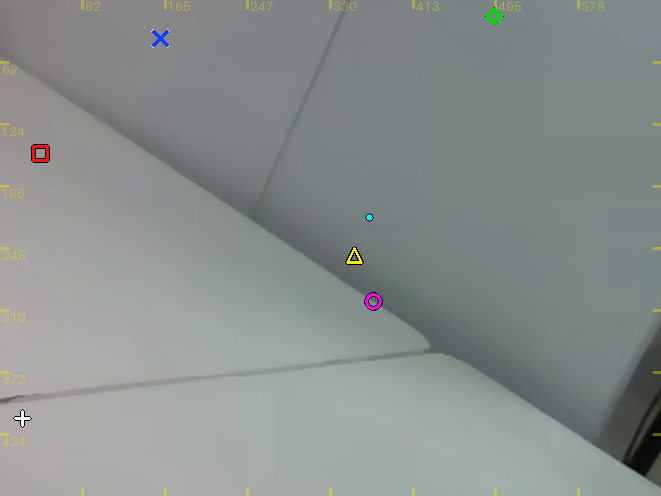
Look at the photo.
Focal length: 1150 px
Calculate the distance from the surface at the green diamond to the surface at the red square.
39.6 centimeters
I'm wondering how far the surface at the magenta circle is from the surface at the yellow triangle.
4.5 centimeters
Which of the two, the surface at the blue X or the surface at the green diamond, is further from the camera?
The surface at the blue X
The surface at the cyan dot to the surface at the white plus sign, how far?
53.4 centimeters
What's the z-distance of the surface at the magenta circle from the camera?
103.9 centimeters
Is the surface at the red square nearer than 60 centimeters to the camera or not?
No
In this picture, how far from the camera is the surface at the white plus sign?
54.9 centimeters
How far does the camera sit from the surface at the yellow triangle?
104.7 centimeters
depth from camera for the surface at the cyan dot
104.1 centimeters
